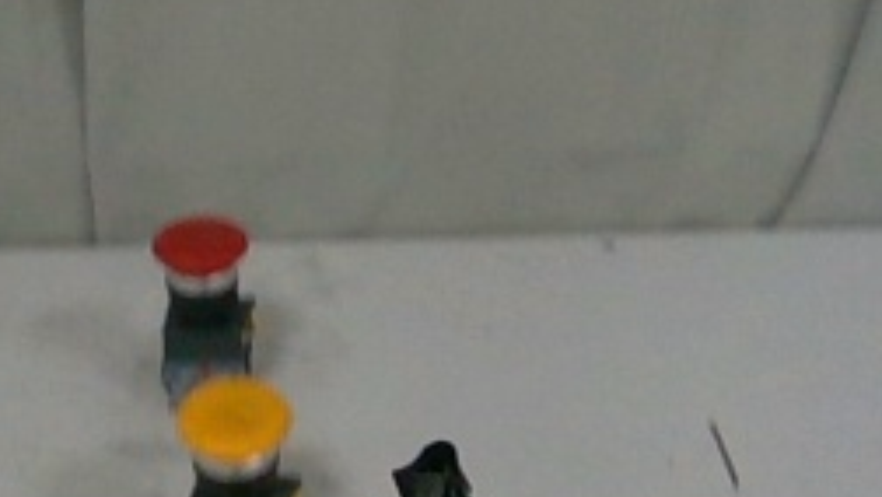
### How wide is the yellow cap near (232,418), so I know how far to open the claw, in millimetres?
It measures about 37 mm.

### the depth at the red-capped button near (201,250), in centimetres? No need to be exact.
I'd estimate 55 cm.

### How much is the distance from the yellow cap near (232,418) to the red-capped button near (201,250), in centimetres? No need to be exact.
My estimate is 11 cm.

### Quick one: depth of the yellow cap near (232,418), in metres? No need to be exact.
Its depth is about 0.46 m.

